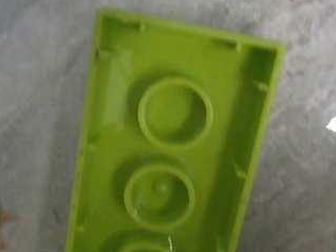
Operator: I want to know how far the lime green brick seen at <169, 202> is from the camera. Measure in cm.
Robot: roughly 8.2 cm
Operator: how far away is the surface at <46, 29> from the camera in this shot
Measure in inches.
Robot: roughly 3.3 in
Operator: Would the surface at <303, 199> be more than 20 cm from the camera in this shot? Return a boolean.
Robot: false
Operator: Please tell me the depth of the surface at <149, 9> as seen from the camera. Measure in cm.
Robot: roughly 8.1 cm
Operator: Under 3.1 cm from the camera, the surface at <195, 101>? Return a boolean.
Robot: false
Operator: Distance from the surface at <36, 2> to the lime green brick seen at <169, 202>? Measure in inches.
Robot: roughly 1.8 in
